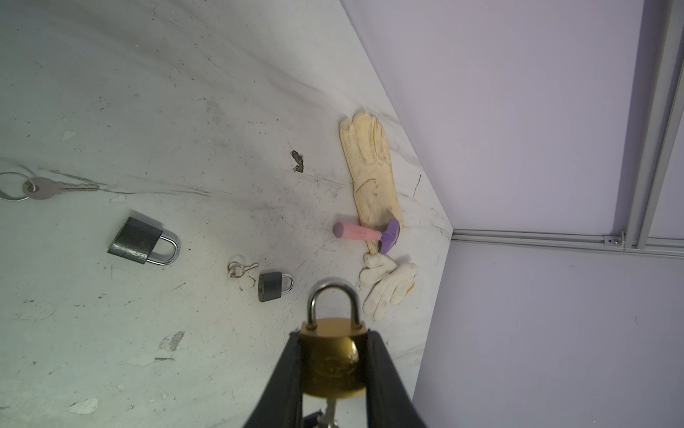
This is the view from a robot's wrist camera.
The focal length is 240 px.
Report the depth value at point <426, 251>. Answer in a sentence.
The camera sees point <426, 251> at a depth of 25.8 inches.
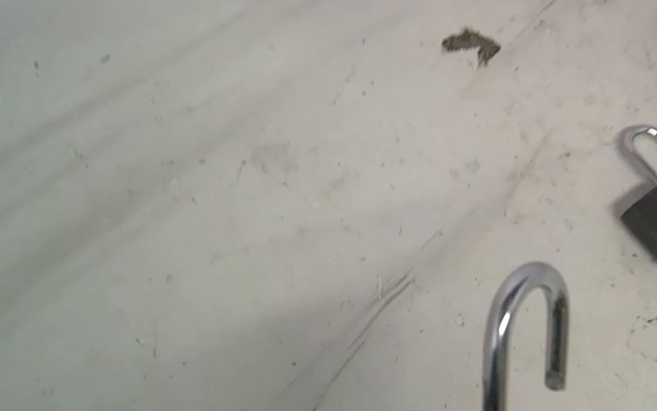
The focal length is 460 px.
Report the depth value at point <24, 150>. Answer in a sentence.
The camera sees point <24, 150> at a depth of 10.6 inches.
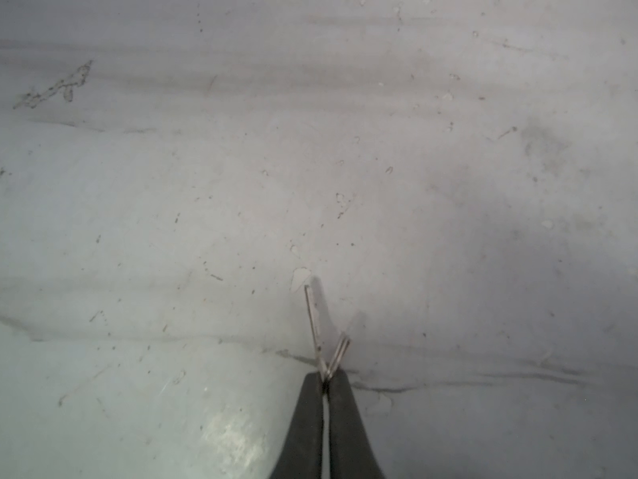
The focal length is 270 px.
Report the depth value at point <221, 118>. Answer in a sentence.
The camera sees point <221, 118> at a depth of 5.4 inches.
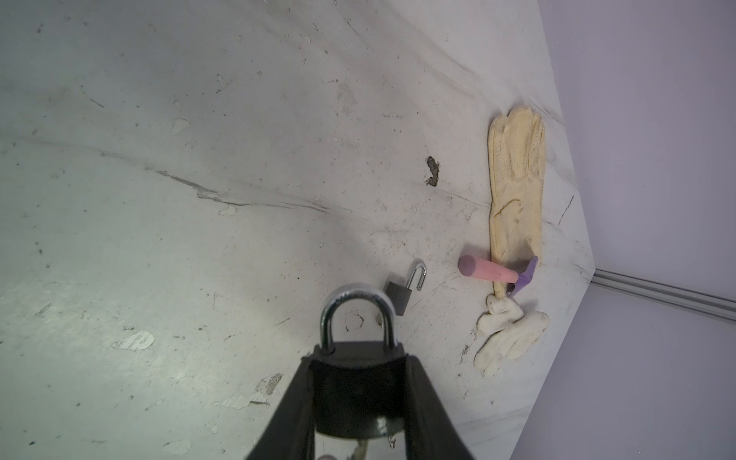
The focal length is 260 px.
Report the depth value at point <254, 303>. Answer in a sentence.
The camera sees point <254, 303> at a depth of 7.9 inches.
